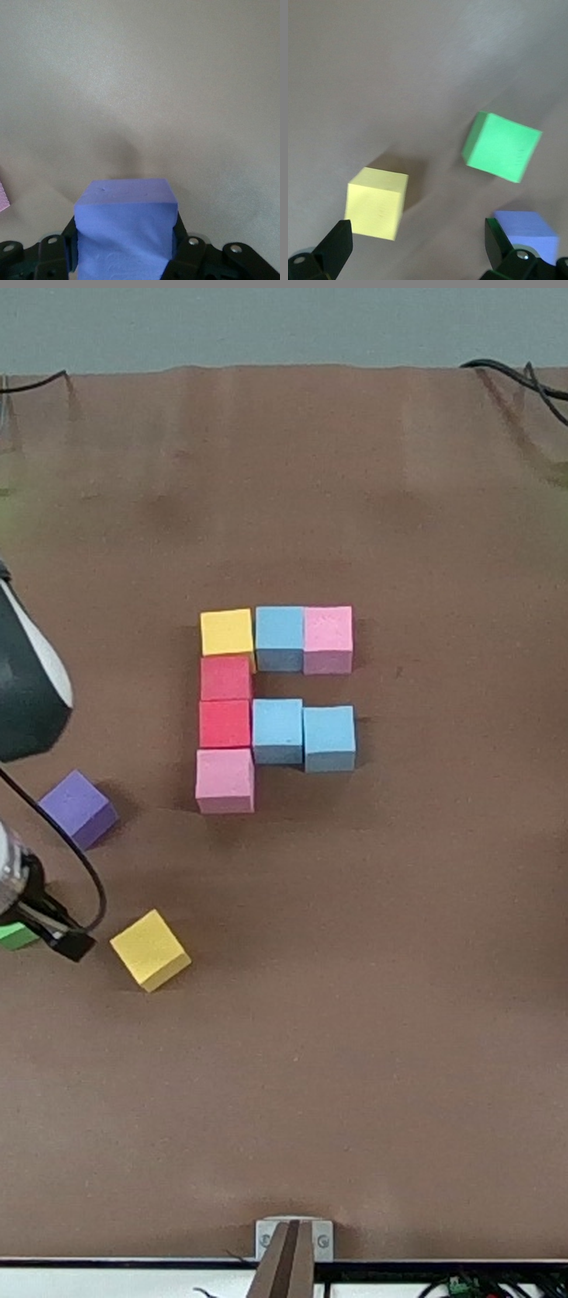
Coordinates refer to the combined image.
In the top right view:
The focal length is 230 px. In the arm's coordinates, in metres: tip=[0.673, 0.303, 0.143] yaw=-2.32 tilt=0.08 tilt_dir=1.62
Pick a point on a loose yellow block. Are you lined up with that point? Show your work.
Loose yellow block: pixel (377, 201)
Spot straight below the gripper: (430, 166)
Gap right in the picture ≈ -0.056 m
Gap up in the picture ≈ -0.023 m
Picture right, in the arm's axes = (cos(yaw), sin(yaw)) = (cos(-2.32), sin(-2.32)) = (-0.681, -0.732)
Picture up, in the arm's axes = (-sin(yaw), cos(yaw)) = (0.732, -0.681)
Move = gap right * picture right + gap up * picture up = -0.056 * (-0.681, -0.732) + (-0.023) * (0.732, -0.681) = (0.021, 0.057) m
New position = tip + move = (0.673, 0.303) + (0.021, 0.057) = (0.694, 0.360) m
Distance to move = sqrt(0.021^2 + 0.057^2) = 0.061 m
Lined up (within 0.02 m)? 0.061 >= 0.02, so no
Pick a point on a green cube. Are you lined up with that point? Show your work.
Green cube: pixel (502, 146)
Spot straight below the gripper: (430, 166)
Gap right in the picture ≈ 0.081 m
Gap up in the picture ≈ 0.039 m
Picture right, in the arm's axes = (cos(yaw), sin(yaw)) = (cos(-2.32), sin(-2.32)) = (-0.681, -0.732)
Picture up, in the arm's axes = (-sin(yaw), cos(yaw)) = (0.732, -0.681)
Move = gap right * picture right + gap up * picture up = 0.081 * (-0.681, -0.732) + 0.039 * (0.732, -0.681) = (-0.027, -0.086) m
New position = tip + move = (0.673, 0.303) + (-0.027, -0.086) = (0.646, 0.217) m
Distance to move = sqrt((-0.027)^2 + (-0.086)^2) = 0.090 m
Lined up (within 0.02 m)? 0.090 >= 0.02, so no
